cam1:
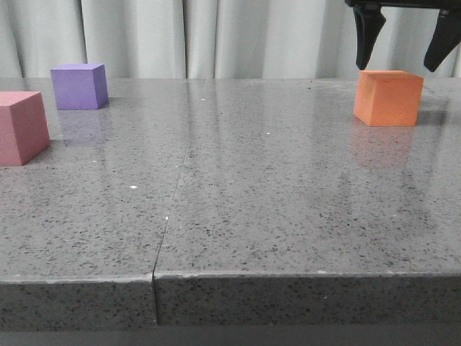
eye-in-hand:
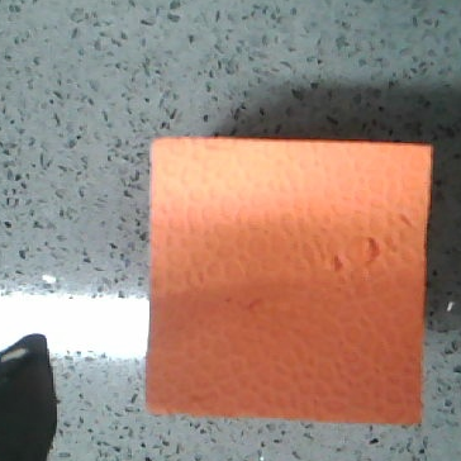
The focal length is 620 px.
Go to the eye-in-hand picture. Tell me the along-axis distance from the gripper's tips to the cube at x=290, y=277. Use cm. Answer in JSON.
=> {"value_cm": 2.1}
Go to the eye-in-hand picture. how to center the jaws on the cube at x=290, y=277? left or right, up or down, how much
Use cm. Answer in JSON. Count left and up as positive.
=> {"left_cm": -0.2, "up_cm": 1.0}
